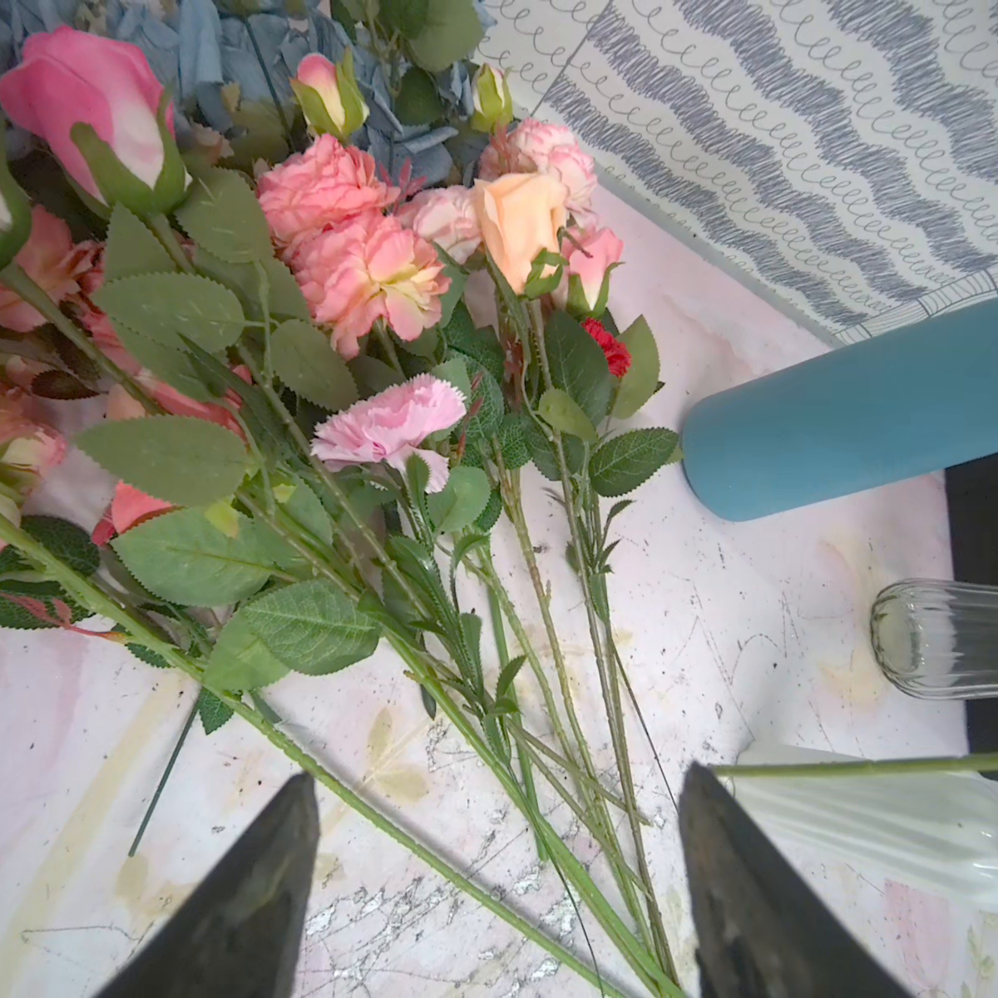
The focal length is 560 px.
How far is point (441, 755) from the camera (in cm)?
31.0
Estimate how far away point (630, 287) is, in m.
0.46
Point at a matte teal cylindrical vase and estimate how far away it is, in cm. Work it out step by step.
Location: (879, 424)
Opposite edges: (861, 342), (903, 479)
Span in pixels = √((903 − 861)² + (479 − 342)²) = 143 px
Real span ≈ 8.2 cm
Distance = focal length × real span ÷ span in pixels = 560 × 8.2 ÷ 143 = 32.1 cm
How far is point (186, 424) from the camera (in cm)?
19.9
